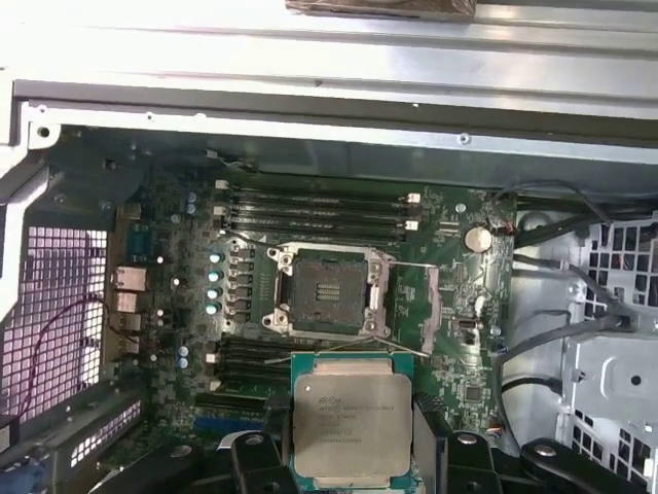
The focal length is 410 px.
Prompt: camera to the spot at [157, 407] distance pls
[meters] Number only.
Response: 0.337

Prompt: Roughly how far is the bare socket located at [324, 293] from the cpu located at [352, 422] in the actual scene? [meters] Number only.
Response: 0.180

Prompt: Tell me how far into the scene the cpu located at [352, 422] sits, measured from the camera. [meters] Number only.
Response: 0.149

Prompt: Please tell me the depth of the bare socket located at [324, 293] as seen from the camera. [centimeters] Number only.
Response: 32.6

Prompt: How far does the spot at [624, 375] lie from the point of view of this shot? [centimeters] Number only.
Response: 23.9

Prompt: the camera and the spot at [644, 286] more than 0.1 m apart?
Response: yep

